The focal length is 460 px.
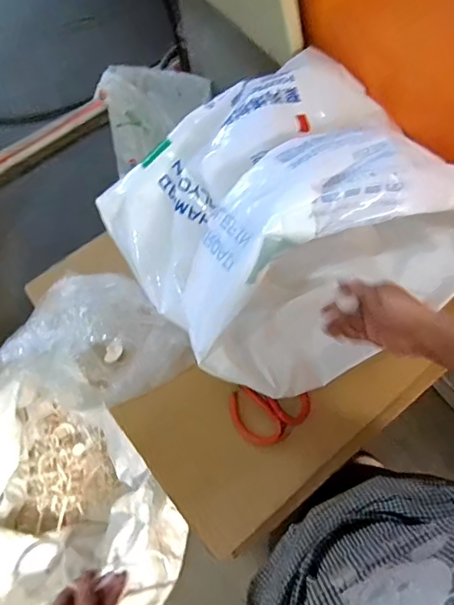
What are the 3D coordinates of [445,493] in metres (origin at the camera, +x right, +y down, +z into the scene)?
(0.215, 0.187, 0.438)

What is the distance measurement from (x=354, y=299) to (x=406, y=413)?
896 mm

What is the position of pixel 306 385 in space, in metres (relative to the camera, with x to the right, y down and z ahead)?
(0.104, 0.106, 0.586)

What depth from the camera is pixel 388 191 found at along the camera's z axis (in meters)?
0.47

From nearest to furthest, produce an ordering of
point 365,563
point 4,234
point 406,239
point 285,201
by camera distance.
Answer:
point 365,563
point 285,201
point 406,239
point 4,234

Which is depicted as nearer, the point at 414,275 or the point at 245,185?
the point at 245,185

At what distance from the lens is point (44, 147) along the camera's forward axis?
1675 mm

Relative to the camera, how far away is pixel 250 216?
1.577ft

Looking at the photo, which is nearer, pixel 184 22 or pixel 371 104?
pixel 371 104

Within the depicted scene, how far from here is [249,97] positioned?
581 mm

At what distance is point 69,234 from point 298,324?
114.6 cm

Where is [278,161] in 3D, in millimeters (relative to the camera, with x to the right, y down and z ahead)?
(57, -151, 488)

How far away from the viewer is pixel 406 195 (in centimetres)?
47.5

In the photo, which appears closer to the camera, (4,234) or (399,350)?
(399,350)

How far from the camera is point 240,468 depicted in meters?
0.62

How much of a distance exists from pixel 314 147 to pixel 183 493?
44.1cm

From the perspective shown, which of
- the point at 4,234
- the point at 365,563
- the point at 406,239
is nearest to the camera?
the point at 365,563

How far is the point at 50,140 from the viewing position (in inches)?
66.42

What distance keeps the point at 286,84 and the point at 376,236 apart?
24.2 cm

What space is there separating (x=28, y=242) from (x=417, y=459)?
135.6 cm

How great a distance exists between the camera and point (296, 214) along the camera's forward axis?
45.3 centimetres

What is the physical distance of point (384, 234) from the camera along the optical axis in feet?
2.13

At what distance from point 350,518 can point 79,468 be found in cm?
98.4
